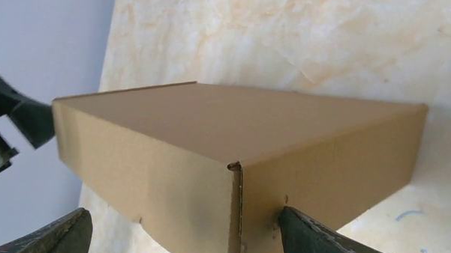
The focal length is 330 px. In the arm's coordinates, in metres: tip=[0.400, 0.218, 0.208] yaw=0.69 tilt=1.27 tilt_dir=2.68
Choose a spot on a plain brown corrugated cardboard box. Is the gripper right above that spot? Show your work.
Plain brown corrugated cardboard box: pixel (199, 154)
Where the gripper would land: (190, 214)
Gap right in the picture ≈ 0.015 m
Gap up in the picture ≈ 0.025 m
Picture right, in the arm's axes = (cos(yaw), sin(yaw)) = (cos(0.69), sin(0.69)) = (0.771, 0.637)
Picture up, in the arm's axes = (-sin(yaw), cos(yaw)) = (-0.637, 0.771)
Move = gap right × picture right + gap up × picture up = 0.015 × (0.771, 0.637) + 0.025 × (-0.637, 0.771) = (-0.004, 0.029) m
Goal = tip + move = (0.400, 0.218) + (-0.004, 0.029) = (0.396, 0.247) m
Distance to move = √((-0.004)² + 0.029²) = 0.029 m
Lined up (within 0.02 m)? 0.029 ≥ 0.02, so no
